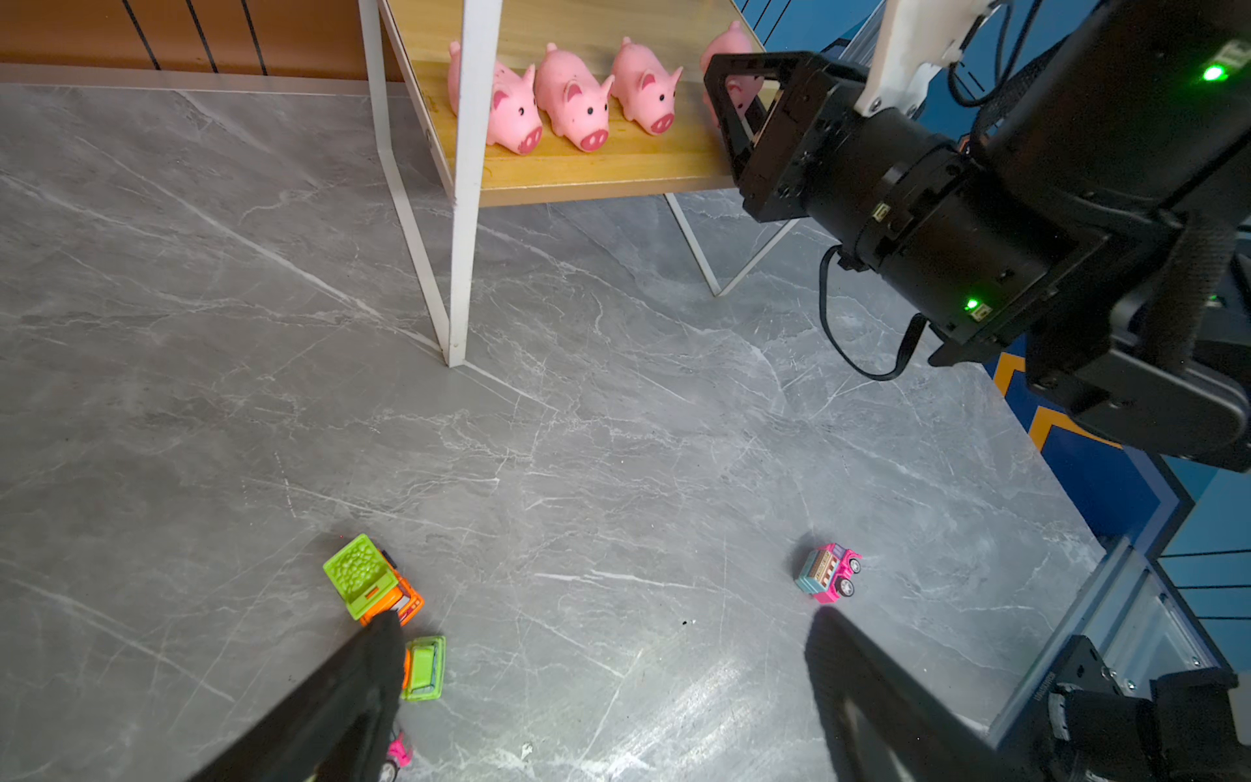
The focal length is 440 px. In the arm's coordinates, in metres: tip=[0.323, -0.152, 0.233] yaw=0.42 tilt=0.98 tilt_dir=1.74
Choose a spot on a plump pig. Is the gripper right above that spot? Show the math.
Plump pig: pixel (571, 96)
Spot straight below the gripper: (484, 627)
Gap right in the picture ~ -0.006 m (measured parallel to the ground, though from here the point appears right of the landing spot)
Gap up in the picture ~ 0.218 m
Picture right, in the arm's axes = (cos(yaw), sin(yaw)) = (cos(0.42), sin(0.42)) = (0.913, 0.408)
Picture up, in the arm's axes = (-sin(yaw), cos(yaw)) = (-0.408, 0.913)
Move = gap right * picture right + gap up * picture up = -0.006 * (0.913, 0.408) + 0.218 * (-0.408, 0.913) = (-0.094, 0.197) m
Target = tip + move = (0.323, -0.152) + (-0.094, 0.197) = (0.229, 0.045) m
Length of the move = sqrt((-0.094)**2 + 0.197**2) = 0.218 m
Lined up (within 0.02 m)? 0.218 >= 0.02, so no
